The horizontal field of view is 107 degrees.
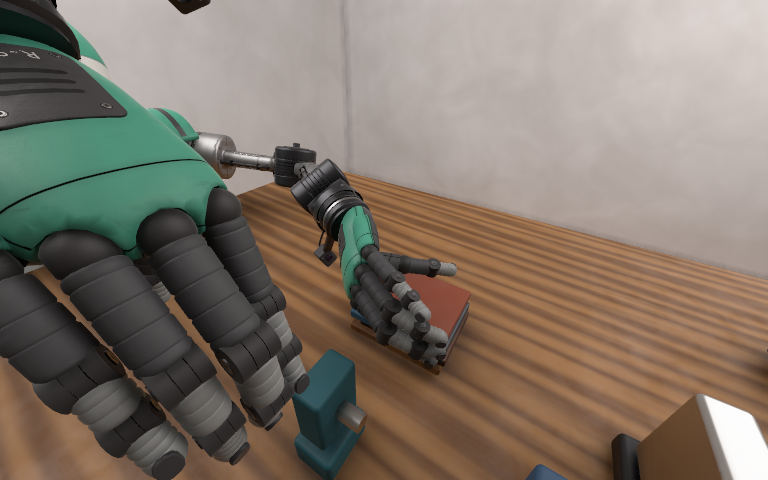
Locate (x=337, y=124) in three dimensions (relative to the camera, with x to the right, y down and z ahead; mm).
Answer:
(-449, -1115, 2745)

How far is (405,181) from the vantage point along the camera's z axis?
2811mm

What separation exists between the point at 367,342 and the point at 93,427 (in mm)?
340

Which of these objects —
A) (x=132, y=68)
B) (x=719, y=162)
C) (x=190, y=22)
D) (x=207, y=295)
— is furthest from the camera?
(x=719, y=162)

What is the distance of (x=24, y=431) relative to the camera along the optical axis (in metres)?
0.296

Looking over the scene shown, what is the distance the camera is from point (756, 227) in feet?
5.538

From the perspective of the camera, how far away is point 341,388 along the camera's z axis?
235mm

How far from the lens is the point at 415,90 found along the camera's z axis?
236.8cm

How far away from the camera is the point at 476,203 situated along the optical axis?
8.298 feet

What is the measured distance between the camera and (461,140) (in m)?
2.354

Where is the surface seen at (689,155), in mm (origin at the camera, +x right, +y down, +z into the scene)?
(1826, -505, 1700)

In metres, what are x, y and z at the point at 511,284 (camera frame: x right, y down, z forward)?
(0.232, 0.081, 0.518)

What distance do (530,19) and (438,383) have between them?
2303mm

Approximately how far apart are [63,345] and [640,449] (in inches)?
16.43

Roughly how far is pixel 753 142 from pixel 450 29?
6.201 feet

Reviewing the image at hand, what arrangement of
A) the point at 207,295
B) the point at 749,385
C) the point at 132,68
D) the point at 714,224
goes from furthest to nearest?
the point at 714,224 → the point at 132,68 → the point at 749,385 → the point at 207,295

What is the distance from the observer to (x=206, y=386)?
0.092m

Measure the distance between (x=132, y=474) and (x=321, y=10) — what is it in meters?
2.788

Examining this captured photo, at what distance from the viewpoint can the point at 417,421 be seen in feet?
1.039

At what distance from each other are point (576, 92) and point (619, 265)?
5.861 ft

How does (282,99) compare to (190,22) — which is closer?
(190,22)
